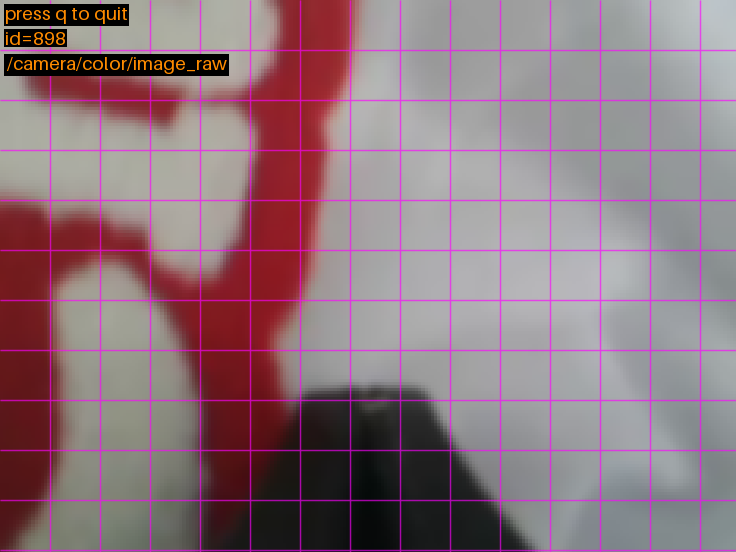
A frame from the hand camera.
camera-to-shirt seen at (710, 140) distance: 0.148 m
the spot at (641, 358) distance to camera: 0.154 m
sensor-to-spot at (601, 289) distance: 0.154 m
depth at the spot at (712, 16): 0.148 m
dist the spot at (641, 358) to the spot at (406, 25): 0.057 m
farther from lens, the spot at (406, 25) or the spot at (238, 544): the spot at (406, 25)
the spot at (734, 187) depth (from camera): 0.149 m
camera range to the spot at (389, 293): 0.150 m
